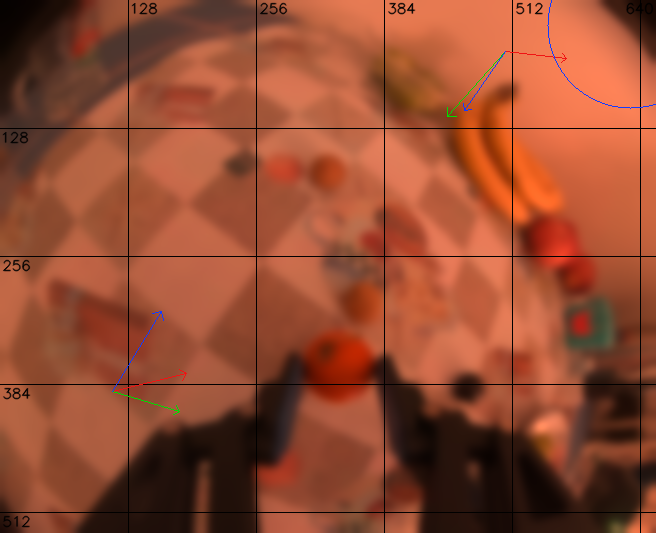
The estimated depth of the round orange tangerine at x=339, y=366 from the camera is 11.1 centimeters.
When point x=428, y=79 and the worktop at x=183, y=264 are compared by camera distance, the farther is point x=428, y=79.
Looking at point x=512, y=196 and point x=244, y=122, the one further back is point x=512, y=196.
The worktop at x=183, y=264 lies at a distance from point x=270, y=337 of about 6.9 centimeters.
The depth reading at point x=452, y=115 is 32.0 centimeters.
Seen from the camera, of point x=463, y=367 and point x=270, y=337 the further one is point x=463, y=367.
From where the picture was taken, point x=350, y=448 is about 13.6 centimeters away.
